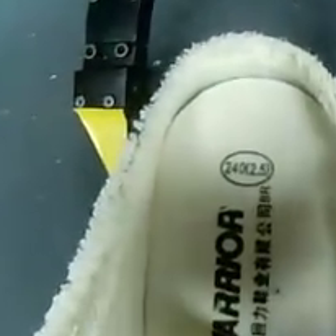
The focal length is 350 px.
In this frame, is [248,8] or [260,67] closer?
[260,67]

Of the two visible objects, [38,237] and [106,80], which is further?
[38,237]

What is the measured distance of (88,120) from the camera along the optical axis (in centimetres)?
11.7

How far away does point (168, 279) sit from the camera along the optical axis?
11.6 cm

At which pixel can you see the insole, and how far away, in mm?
(245, 268), 105 mm

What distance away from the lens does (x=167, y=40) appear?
16.7cm

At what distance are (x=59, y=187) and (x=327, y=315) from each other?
125 millimetres

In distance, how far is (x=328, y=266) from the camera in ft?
0.313

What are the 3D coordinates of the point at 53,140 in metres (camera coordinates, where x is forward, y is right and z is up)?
(0.163, -0.058, 0.015)

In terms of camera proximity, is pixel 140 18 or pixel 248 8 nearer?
pixel 140 18

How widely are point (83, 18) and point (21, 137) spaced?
0.073 m

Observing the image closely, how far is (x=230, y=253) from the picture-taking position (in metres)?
0.106

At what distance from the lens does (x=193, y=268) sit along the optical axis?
11.4 centimetres

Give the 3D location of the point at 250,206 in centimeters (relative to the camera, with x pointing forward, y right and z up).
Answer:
(10.6, 2.6, -1.2)

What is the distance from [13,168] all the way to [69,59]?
61 mm

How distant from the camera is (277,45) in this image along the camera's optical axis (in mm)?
102

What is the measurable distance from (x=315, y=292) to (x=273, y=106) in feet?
0.207

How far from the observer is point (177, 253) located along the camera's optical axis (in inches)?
4.57
